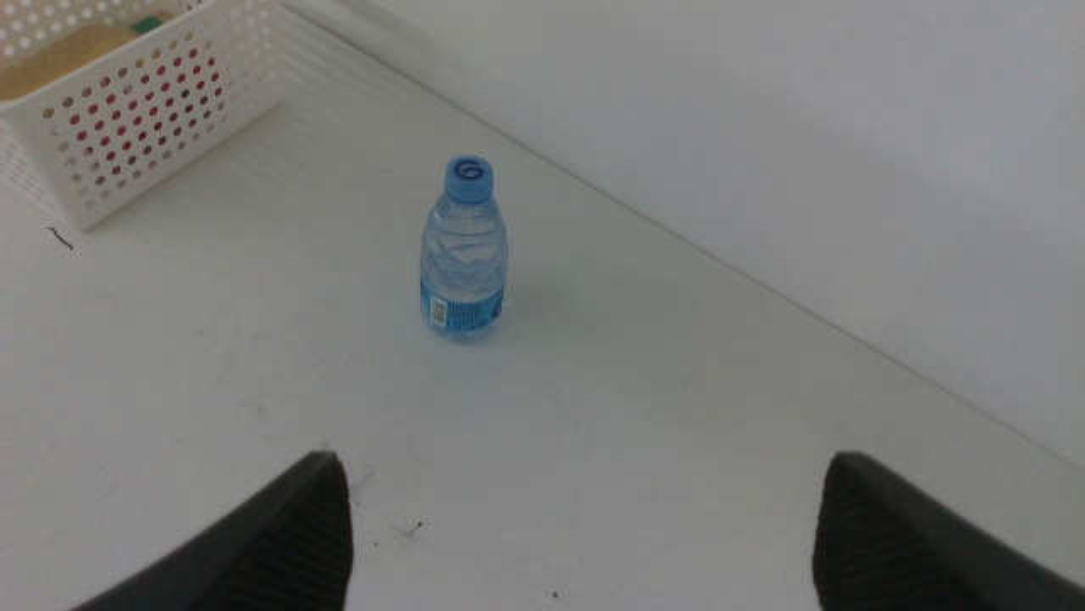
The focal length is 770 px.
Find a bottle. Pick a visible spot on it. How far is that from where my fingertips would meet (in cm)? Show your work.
Where the fingertips would meet: at (585, 509), depth ≈ 11.9 cm
Bottle: at (465, 243), depth ≈ 52.6 cm
Ahead = object depth − fingertip depth = 52.6 − 11.9 = 40.7 cm
Right of the fingertips ≈ -6.0 cm
Down from the fingertips ≈ -7.3 cm
Distance = √(ahead² + right² + down²) = √(40.7² + (-6.0)² + (-7.3)²) = 41.8 cm
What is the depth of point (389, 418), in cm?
57.4
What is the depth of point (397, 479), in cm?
54.7
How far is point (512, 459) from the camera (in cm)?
56.9
